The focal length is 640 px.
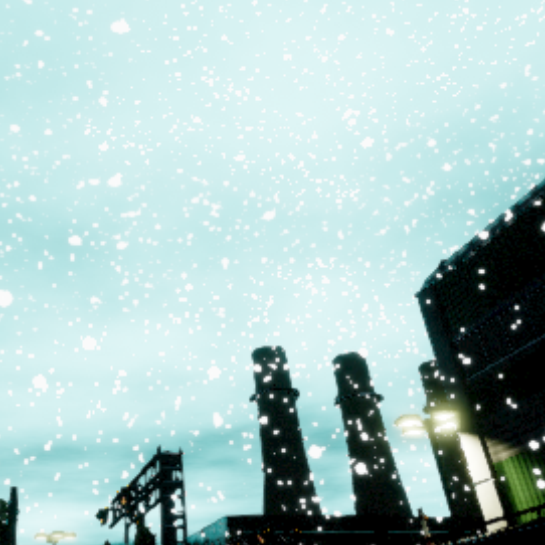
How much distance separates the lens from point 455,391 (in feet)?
84.2

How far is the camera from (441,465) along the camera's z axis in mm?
24872

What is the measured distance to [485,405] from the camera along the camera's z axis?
2459 centimetres

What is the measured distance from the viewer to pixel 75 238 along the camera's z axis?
300 inches

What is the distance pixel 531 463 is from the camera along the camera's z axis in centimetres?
2265

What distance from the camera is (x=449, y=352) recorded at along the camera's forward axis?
2610 centimetres
